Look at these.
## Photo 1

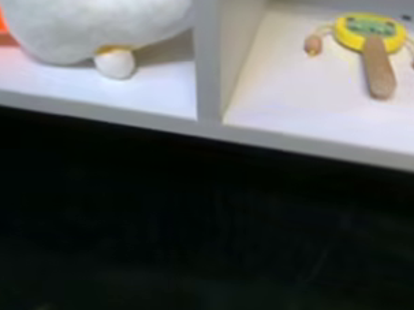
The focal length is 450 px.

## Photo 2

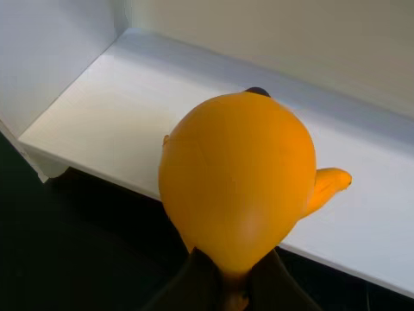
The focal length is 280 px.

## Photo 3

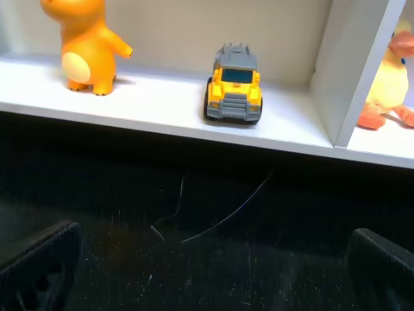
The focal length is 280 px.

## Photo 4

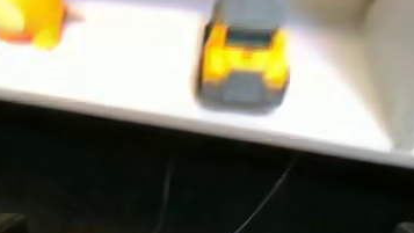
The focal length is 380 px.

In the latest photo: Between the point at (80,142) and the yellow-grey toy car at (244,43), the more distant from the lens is the point at (80,142).
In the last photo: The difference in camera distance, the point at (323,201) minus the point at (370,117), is five centimetres.
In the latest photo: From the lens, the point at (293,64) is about thirty-two centimetres away.
